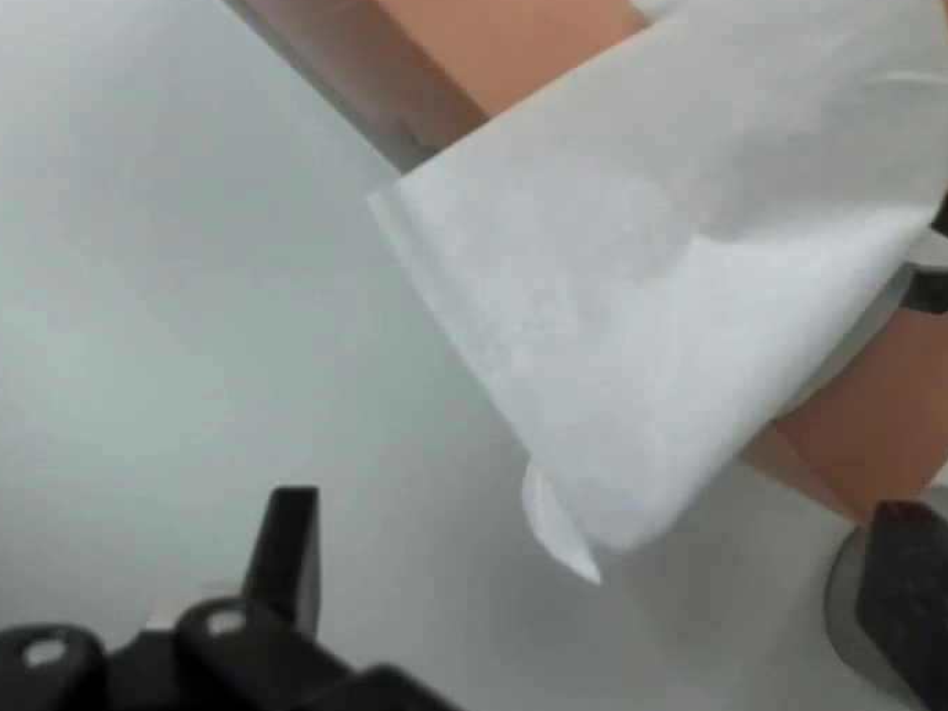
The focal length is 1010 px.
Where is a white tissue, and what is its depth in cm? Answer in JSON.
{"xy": [655, 235], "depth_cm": 16.5}
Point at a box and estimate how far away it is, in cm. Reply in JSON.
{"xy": [434, 11], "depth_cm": 20.4}
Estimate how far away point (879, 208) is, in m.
0.169
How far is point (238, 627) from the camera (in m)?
0.114
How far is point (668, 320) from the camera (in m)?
0.165
